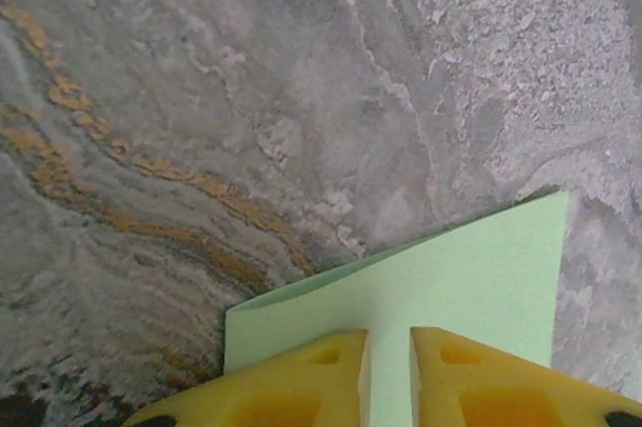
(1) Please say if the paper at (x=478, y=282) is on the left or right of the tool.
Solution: Right
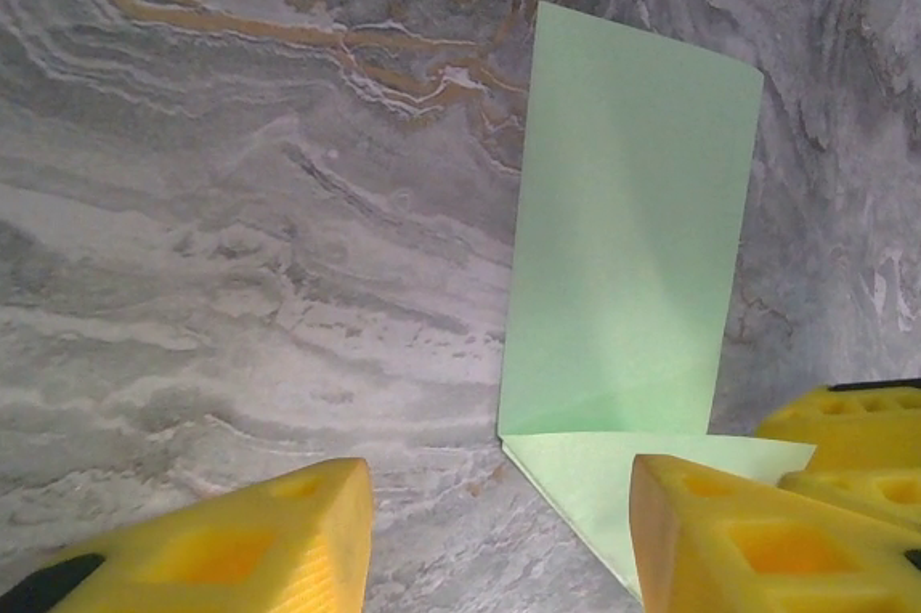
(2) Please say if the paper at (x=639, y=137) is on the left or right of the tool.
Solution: Right
